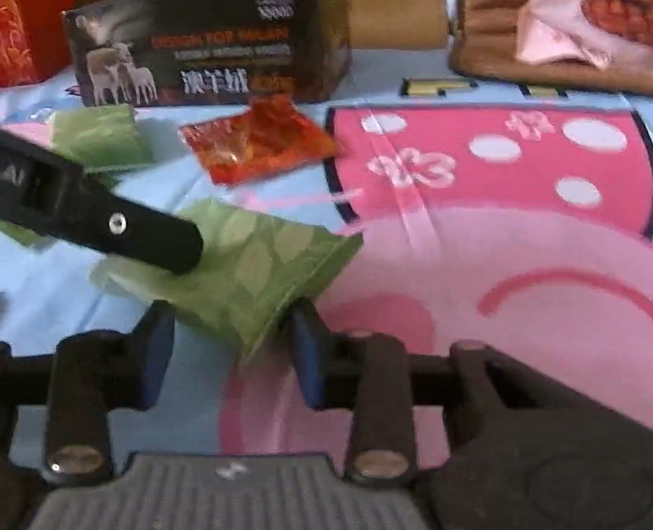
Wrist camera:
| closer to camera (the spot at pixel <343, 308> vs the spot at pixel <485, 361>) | spot at pixel <485, 361> |
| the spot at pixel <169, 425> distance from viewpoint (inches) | 6 |
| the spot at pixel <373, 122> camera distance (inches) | 12 |
